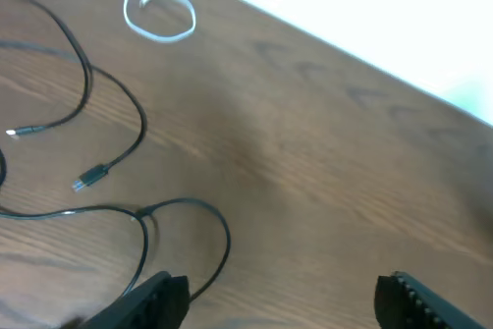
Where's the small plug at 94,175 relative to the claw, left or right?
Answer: Should be left.
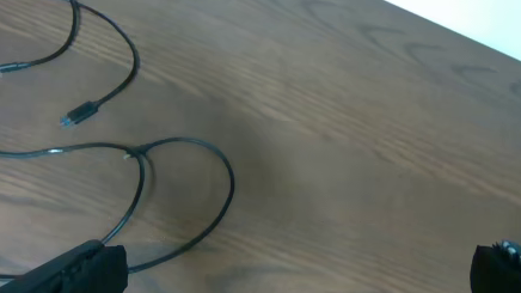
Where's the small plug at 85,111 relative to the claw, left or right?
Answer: Should be left.
